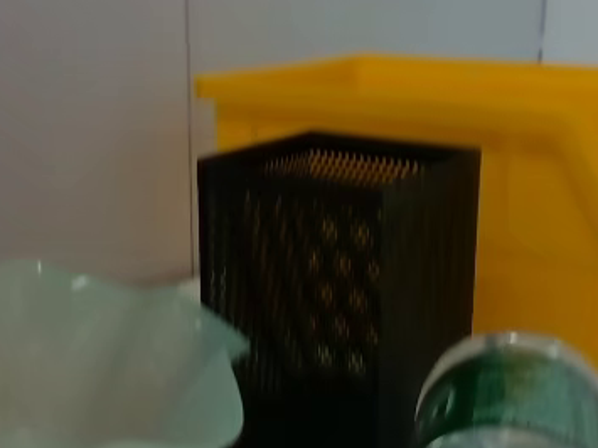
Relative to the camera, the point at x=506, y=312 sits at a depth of 16.4 inches.
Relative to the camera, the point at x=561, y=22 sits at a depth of 33.3 inches.
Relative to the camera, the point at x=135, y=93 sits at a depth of 20.5 inches.
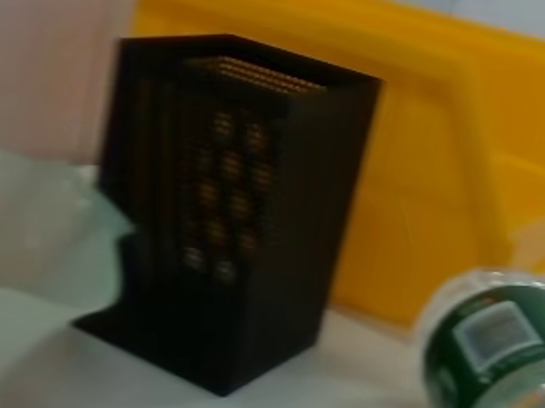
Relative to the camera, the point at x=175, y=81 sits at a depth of 13.8 inches.
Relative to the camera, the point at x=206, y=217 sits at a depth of 14.0 inches.
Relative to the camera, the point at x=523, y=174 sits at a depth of 20.8 inches.
